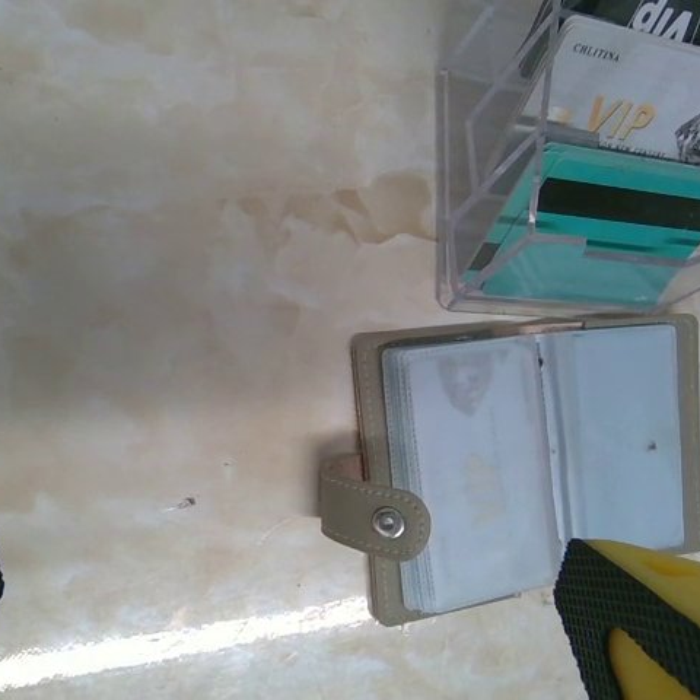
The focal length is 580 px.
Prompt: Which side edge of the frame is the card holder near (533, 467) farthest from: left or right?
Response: Left

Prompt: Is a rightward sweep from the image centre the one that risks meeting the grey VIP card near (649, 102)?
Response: Yes

